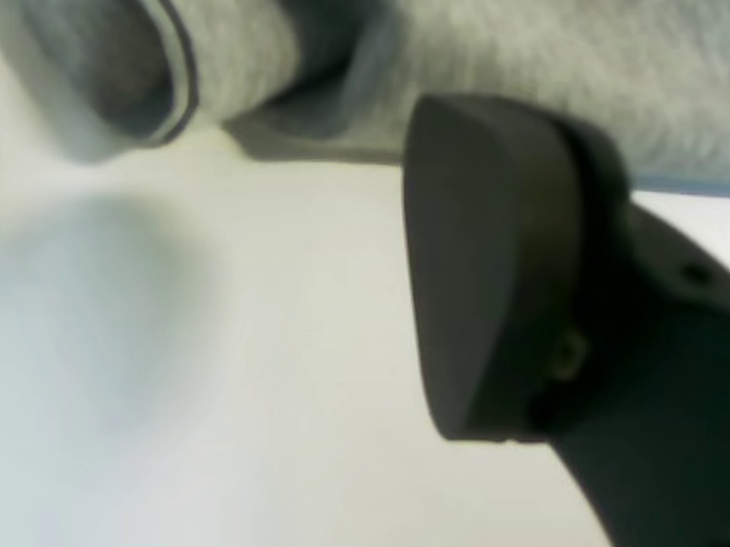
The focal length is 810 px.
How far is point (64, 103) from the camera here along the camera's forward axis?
0.144 m

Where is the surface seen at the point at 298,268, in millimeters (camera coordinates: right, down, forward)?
(-13, -1, 150)

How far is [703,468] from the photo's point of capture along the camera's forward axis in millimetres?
77

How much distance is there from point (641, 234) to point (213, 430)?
8.6 cm

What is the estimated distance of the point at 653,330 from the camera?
0.079 m

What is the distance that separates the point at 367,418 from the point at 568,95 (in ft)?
0.228

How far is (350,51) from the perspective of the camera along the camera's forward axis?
153 mm

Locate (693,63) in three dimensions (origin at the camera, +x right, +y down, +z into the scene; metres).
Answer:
(0.064, -0.043, 0.172)

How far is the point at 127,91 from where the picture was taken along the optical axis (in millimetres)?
142

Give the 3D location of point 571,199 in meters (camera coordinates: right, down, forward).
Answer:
(0.019, -0.007, 0.082)

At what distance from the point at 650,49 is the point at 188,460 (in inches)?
4.74

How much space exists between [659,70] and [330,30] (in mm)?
66

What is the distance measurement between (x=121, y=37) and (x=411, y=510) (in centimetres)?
10.0

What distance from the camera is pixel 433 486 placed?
151 mm

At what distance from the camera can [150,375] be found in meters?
0.142

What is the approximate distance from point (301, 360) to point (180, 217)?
0.112 feet

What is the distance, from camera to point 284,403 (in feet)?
0.481

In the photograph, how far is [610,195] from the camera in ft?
0.271
